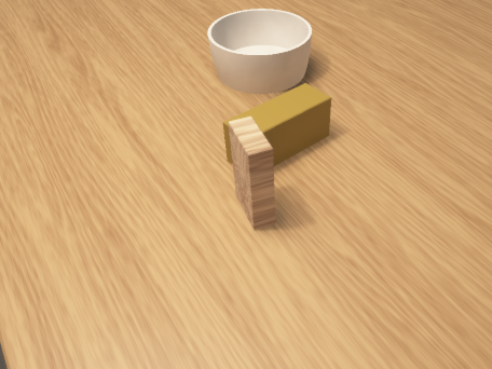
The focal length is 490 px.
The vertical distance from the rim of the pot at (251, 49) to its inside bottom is 0.036 m.
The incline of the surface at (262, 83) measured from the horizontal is 79 deg.
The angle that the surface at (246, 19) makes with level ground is 87 deg.
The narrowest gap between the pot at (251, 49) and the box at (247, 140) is 0.136 m.
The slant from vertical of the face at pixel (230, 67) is 6 deg.
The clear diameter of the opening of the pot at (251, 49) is 0.095 m.
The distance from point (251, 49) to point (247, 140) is 0.258 m.
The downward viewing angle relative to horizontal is 41 deg.
